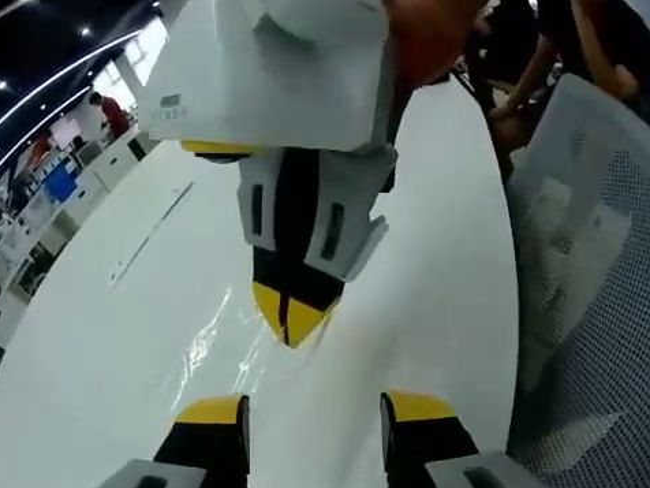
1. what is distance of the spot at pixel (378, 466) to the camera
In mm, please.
158 mm.
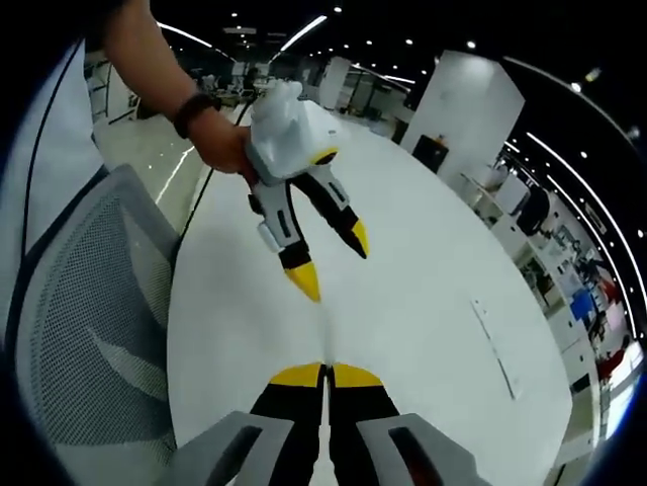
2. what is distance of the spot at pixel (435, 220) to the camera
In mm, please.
637 mm.
